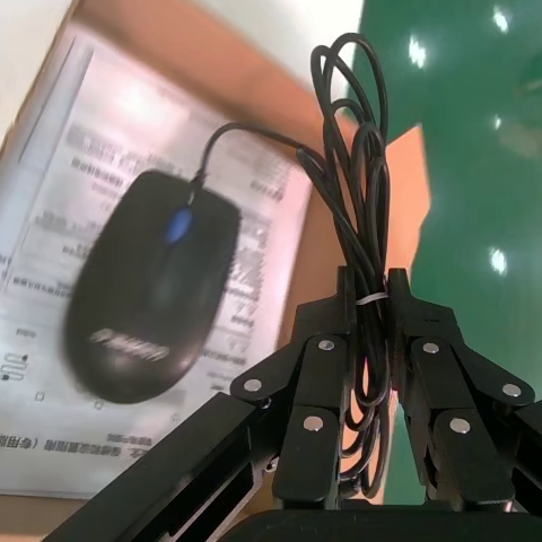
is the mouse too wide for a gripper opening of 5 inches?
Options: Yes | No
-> No
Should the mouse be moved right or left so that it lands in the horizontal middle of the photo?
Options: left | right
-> right
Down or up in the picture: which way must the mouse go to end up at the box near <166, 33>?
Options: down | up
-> up
